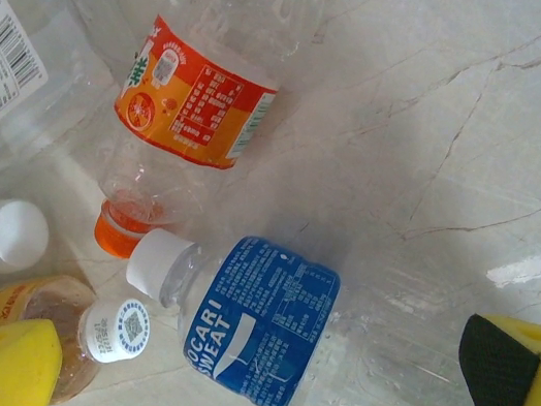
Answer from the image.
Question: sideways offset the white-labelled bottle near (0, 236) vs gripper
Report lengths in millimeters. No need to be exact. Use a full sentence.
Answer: The off-center distance of the white-labelled bottle near (0, 236) from the gripper centerline is 133 mm to the left.

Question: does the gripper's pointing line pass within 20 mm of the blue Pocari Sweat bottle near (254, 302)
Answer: No

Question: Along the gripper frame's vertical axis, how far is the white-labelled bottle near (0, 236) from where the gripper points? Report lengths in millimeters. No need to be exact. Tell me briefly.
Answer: You'd move 44 mm down.

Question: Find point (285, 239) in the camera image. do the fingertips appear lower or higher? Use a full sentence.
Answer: The fingertips are lower in the camera image.

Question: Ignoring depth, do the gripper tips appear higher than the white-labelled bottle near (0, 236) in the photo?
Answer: No.

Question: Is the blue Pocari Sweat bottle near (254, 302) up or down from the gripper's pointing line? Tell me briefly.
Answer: Move down.

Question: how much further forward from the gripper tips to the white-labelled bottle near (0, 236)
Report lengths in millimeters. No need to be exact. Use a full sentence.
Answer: Only counting the approach direction, the white-labelled bottle near (0, 236) is forward of the fingertip plane by 108 mm.

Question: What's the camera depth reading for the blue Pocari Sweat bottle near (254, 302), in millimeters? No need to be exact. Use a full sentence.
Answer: The distance between the camera and the blue Pocari Sweat bottle near (254, 302) comes out to 154 mm.

